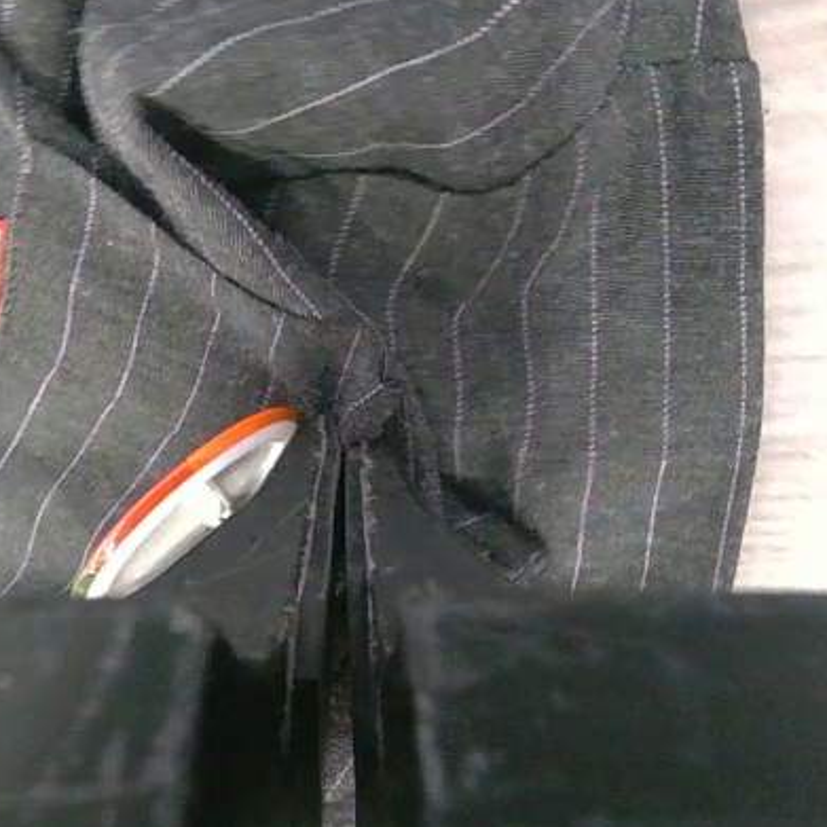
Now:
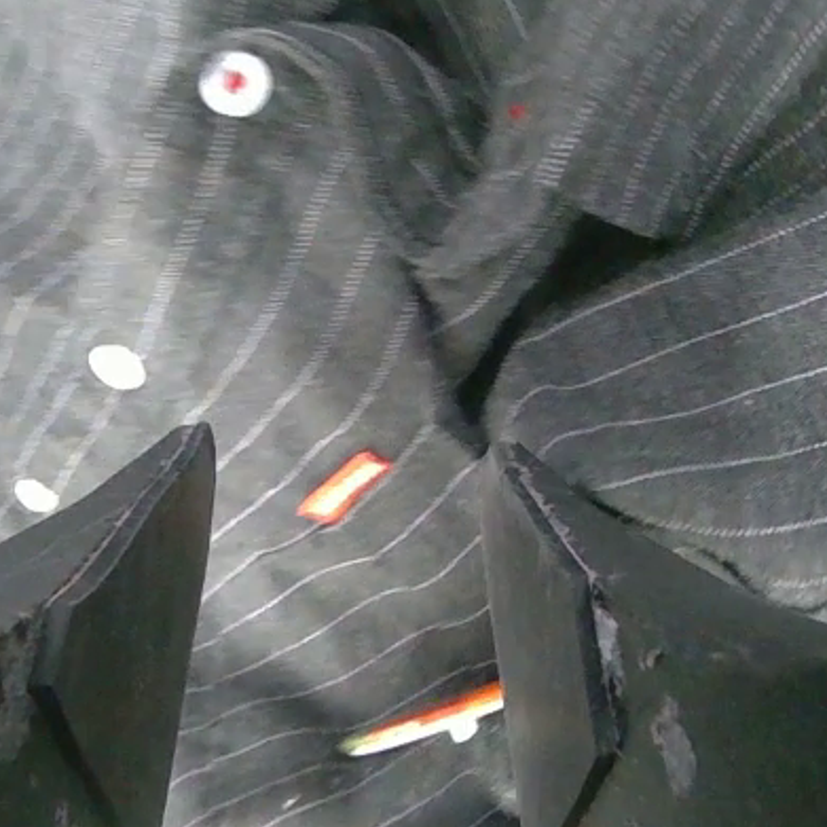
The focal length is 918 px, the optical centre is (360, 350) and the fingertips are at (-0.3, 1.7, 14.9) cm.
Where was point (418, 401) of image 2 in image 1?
[3, 120]
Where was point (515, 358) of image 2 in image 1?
[87, 18]
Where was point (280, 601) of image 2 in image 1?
out of view
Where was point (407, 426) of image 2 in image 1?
[4, 158]
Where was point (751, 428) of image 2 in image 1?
out of view
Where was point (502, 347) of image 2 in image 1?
[76, 18]
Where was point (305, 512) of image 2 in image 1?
out of view
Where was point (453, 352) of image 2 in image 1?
[23, 48]
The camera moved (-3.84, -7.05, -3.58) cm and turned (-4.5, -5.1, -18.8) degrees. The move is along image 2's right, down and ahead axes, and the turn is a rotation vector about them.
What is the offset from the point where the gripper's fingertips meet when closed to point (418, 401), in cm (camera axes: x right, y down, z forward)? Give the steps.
In image 1: (3, 120)
Lens distortion: small
With the camera's turn undone = (3, 120) rotated by (4.5, 5.1, 18.8) degrees = (188, -41)
Disparity in y = -41 − 401 = -442 px
Pixels from centre = -41 − 350 = -391 px
Depth = (focal length × move down − pixels from centre × move ahead) ÷ disparity = (918 × (-7.05) − (-391) × (-3.58)) ÷ (-442) = (-6471.9 − 1399.78) ÷ (-442) = -7871.68 ÷ (-442) = 17.8 cm
Right of the camera = (x − centre x) × depth ÷ focal length = (418 − 360) × 17.8 ÷ 918 = 1.1 cm
Down from the camera = (y − centre y) × depth ÷ focal length = (401 − 350) × 17.8 ÷ 918 = 1.0 cm
From the fingertips = (right, down, depth) − fingertips = (1.1, 1.0, 17.8) − (-0.3, 1.7, 14.9) = (1.4, -0.7, 2.9) cm
Between the fingers? no
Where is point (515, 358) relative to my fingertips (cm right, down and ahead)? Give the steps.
In image 1: (87, 18)
Lens distortion: small
With the camera's turn undone = (87, 18) rotated by (4.5, 5.1, 18.8) degrees = (299, -118)
Disparity in y = -118 − 358 = -476 px
Pixels from centre = -118 − 350 = -468 px
Depth = (focal length × move down − pixels from centre × move ahead) ÷ disparity = (918 × (-7.05) − (-468) × (-3.58)) ÷ (-476) = (-6471.9 − 1675.44) ÷ (-476) = -8147.34 ÷ (-476) = 17.1 cm
Right of the camera = (x − centre x) × depth ÷ focal length = (515 − 360) × 17.1 ÷ 918 = 2.9 cm
Down from the camera = (y − centre y) × depth ÷ focal length = (358 − 350) × 17.1 ÷ 918 = 0.1 cm
From the fingertips = (right, down, depth) − fingertips = (2.9, 0.1, 17.1) − (-0.3, 1.7, 14.9) = (3.2, -1.6, 2.2) cm
Between the fingers? no
